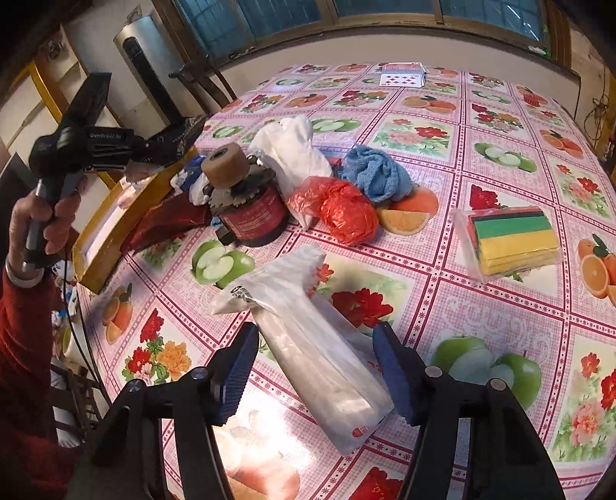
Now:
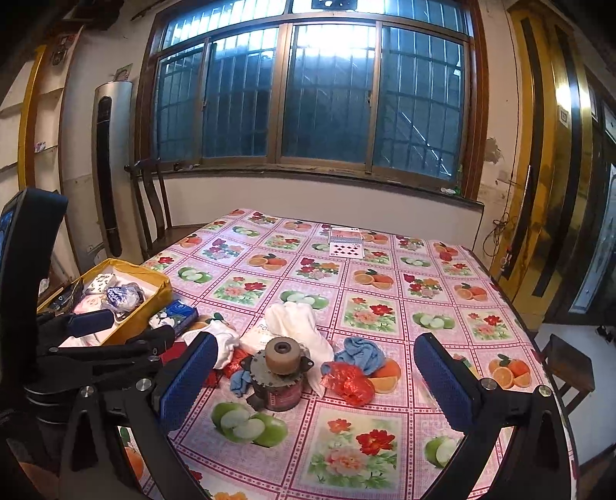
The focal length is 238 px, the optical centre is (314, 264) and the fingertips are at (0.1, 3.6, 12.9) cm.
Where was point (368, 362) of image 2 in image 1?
[374, 180]
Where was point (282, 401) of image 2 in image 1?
[245, 230]
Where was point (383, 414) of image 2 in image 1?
[388, 267]
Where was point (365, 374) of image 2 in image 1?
[373, 200]
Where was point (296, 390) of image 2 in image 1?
[257, 213]
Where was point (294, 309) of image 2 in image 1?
[287, 122]
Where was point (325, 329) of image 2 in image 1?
[345, 150]
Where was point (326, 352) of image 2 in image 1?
[319, 169]
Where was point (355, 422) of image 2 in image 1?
[341, 270]
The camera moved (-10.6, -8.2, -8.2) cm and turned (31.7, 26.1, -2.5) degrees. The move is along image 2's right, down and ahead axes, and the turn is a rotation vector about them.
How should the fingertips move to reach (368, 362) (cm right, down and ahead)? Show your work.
Same point in image 1: (374, 180)
Lens distortion: small
Without the rotation = (374, 180) rotated by (-31.7, -26.1, 2.5) degrees = (261, 318)
Shift in x = 261 − 368 = -107 px
Pixels from centre = 261 − 314 = -53 px
Depth = (focal length × move right − pixels from centre × move ahead) ÷ shift = (238 × (-10.6) − (-53) × (-8.2)) ÷ (-107) = (-2522.8 − 434.6) ÷ (-107) = -2957.4 ÷ (-107) = 27.6 cm
Right of the camera ≈ 6.8 cm
Down from the camera ≈ 12.3 cm
Offset = (right, down, depth) − fingertips = (6.8, 12.3, 27.6) − (0.1, 3.6, 12.9) = (6.7, 8.7, 14.7) cm
Would closing now pinch that exact spot? no
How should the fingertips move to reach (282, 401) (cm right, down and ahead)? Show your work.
Same point in image 1: (245, 230)
Lens distortion: significant, but it mostly cancels in the depth
Without the rotation = (245, 230) rotated by (-31.7, -26.1, 2.5) degrees = (79, 374)
Shift in x = 79 − 282 = -203 px
Pixels from centre = 79 − 314 = -235 px
Depth = (focal length × move right − pixels from centre × move ahead) ÷ shift = (238 × (-10.6) − (-235) × (-8.2)) ÷ (-203) = (-2522.8 − 1927) ÷ (-203) = -4449.8 ÷ (-203) = 21.9 cm
Right of the camera ≈ -3.3 cm
Down from the camera ≈ 14.4 cm
Offset = (right, down, depth) − fingertips = (-3.3, 14.4, 21.9) − (0.1, 3.6, 12.9) = (-3.4, 10.8, 9.0) cm
Would closing now pinch that exact spot? no
